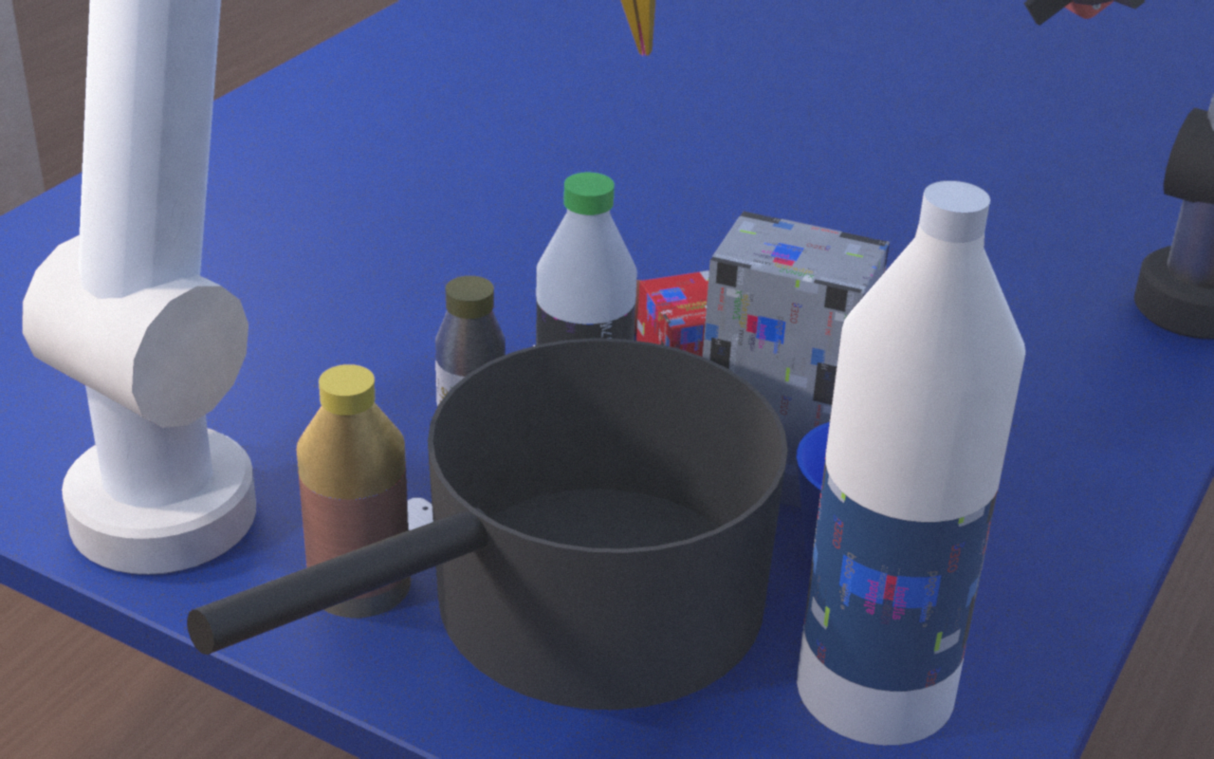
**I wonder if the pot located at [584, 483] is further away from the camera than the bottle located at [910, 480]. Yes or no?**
yes

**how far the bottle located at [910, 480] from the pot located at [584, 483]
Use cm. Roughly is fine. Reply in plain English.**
distance from the bottle located at [910, 480] to the pot located at [584, 483] is roughly 31cm

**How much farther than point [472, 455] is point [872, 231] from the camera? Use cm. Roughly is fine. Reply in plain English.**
Depth-wise, point [872, 231] exceeds point [472, 455] by 36cm.

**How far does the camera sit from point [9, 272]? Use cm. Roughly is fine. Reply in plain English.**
From where the picture was taken, point [9, 272] is about 130cm away.

